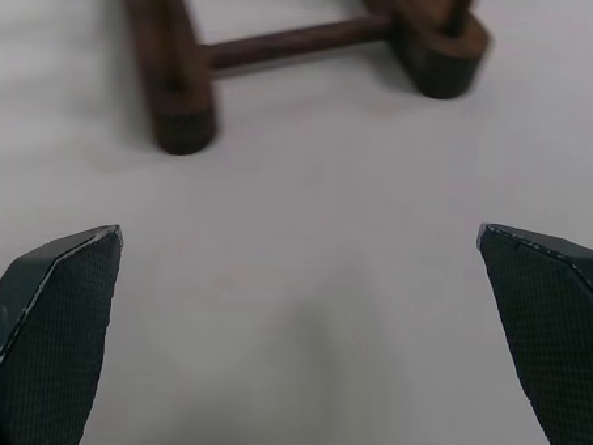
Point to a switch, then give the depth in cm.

I can't tell, because I don't see any switch.

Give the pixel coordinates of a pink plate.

I don't see any pink plate in this image.

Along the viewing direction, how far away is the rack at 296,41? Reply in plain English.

The depth is 17.8 cm.

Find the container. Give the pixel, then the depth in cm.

I don't see any container in this image.

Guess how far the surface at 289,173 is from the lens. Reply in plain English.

Roughly 15.0 cm from the viewpoint.

